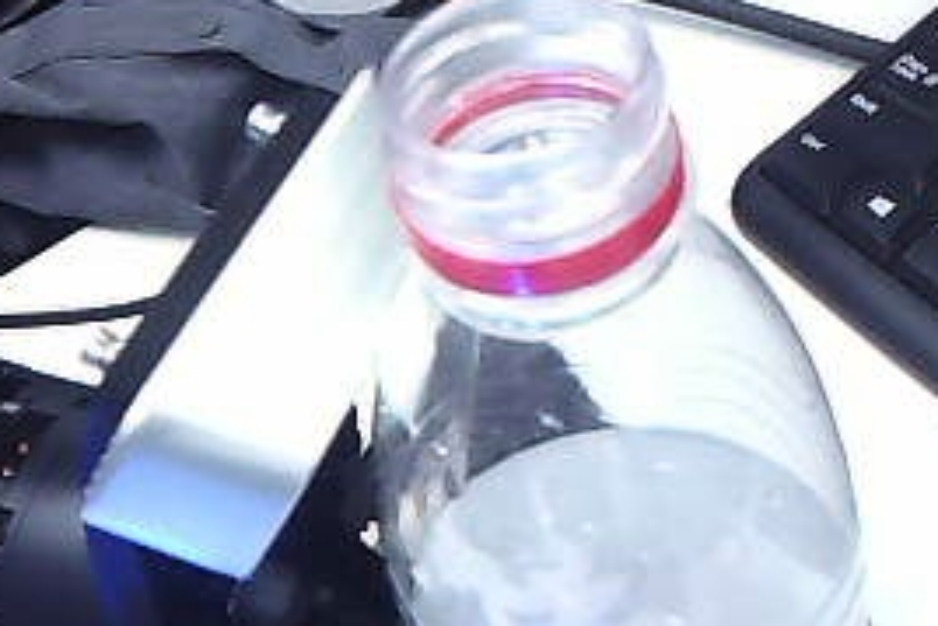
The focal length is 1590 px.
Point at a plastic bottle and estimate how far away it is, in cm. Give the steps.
Location: (617, 498)
Opposite edges: (391, 552), (849, 486)
Apparent size = √((849 − 391)² + (552 − 486)²) = 463 px
Physical size ≈ 5.6 cm
Depth = focal length × physical size ÷ apparent size = 1590 × 5.6 ÷ 463 = 19.2 cm
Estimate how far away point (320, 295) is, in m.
0.20
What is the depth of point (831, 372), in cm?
41.6
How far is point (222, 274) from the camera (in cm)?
20.3
